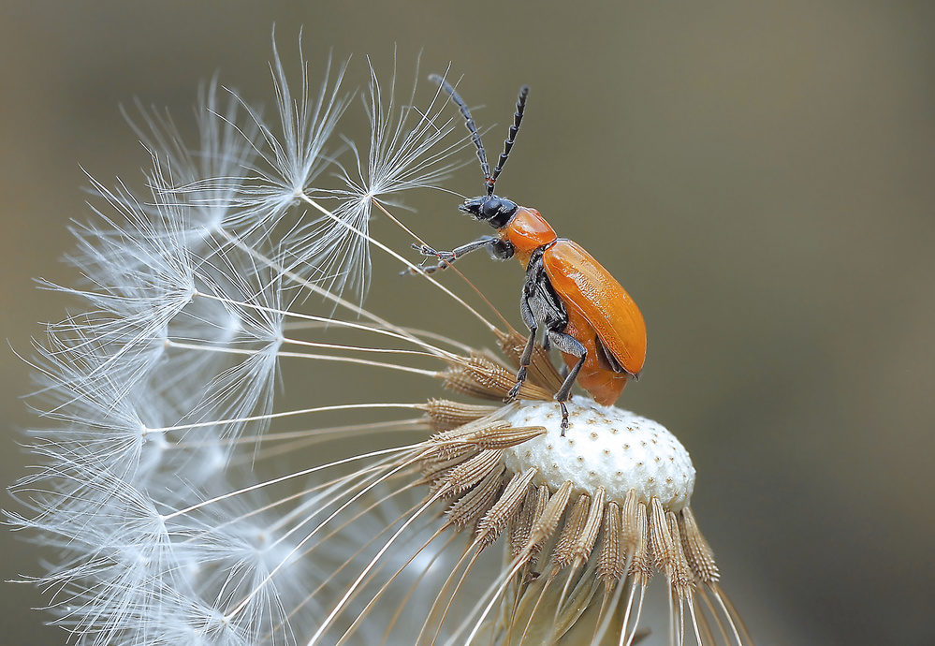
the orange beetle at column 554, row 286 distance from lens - 37 mm.
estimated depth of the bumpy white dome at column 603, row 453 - 36 mm.
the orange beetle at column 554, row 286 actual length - 13 mm.
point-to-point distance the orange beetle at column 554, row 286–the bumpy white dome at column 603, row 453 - 6 mm.
